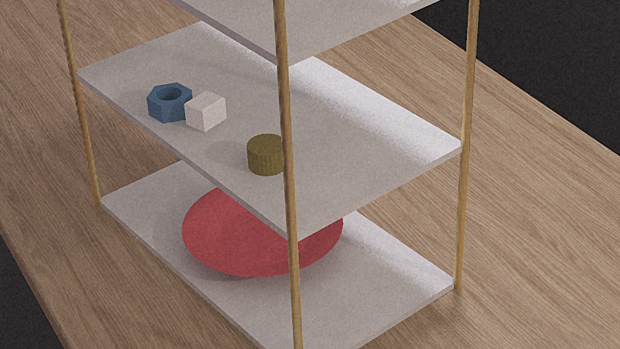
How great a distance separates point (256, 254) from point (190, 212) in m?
0.09

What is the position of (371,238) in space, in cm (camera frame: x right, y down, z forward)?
(6.6, 6.8, 114.7)

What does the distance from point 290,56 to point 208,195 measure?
41.7 cm

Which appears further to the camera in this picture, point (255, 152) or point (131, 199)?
point (131, 199)

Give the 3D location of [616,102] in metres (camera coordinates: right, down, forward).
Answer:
(0.504, -0.118, 1.766)

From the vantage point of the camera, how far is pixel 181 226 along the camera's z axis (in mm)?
1174

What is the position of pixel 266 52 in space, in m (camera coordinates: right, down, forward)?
(-0.032, -0.091, 0.801)

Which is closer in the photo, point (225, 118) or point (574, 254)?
point (225, 118)

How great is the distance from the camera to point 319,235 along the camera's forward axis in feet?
3.73

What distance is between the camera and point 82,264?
114.0 cm

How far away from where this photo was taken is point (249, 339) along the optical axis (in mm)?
1041

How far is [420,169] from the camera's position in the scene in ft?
3.15

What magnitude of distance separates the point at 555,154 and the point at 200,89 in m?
0.45

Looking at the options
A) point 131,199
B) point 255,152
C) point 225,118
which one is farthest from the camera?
point 131,199

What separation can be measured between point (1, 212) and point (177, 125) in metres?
0.31

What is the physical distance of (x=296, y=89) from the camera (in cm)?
107.6

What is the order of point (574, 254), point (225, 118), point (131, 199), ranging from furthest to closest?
point (131, 199) > point (574, 254) > point (225, 118)

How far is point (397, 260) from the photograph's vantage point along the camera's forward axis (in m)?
1.12

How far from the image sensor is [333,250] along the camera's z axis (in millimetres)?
1132

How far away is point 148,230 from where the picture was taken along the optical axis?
117.0cm

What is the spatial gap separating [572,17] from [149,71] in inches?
36.28

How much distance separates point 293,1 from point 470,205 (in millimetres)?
424

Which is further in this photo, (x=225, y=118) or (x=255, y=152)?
(x=225, y=118)
